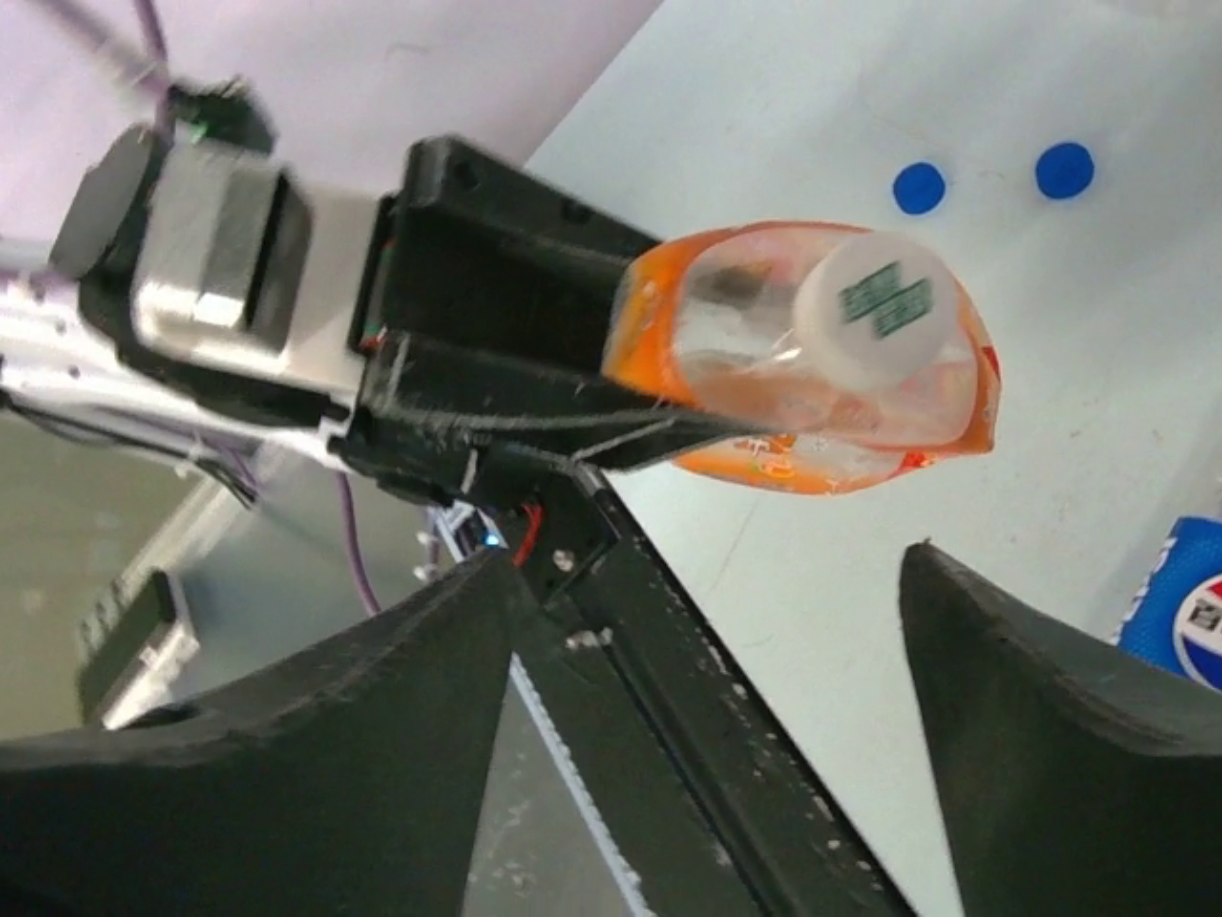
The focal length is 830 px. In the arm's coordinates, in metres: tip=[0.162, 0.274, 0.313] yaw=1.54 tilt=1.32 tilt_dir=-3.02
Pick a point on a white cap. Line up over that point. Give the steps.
White cap: pixel (875, 302)
Going straight down, the gripper lands at: (1029, 706)
Gap right in the image ≈ 0.034 m (as if seen from straight overhead; perspective puts the point's pixel left of the landing spot)
Gap up in the image ≈ 0.048 m
Image right, in the arm's axes = (cos(yaw), sin(yaw)) = (cos(1.54), sin(1.54)) = (0.031, 1.000)
Image up, in the arm's axes = (-sin(yaw), cos(yaw)) = (-1.000, 0.031)
Move = gap right · image right + gap up · image up = 0.034 · (0.031, 1.000) + 0.048 · (-1.000, 0.031) = (-0.047, 0.035) m
Goal = tip + move = (0.162, 0.274) + (-0.047, 0.035) = (0.115, 0.309) m
Length of the move = √((-0.047)² + 0.035²) = 0.059 m
Lined up before moving (within 0.02 m)? 0.059 ≥ 0.02, so no
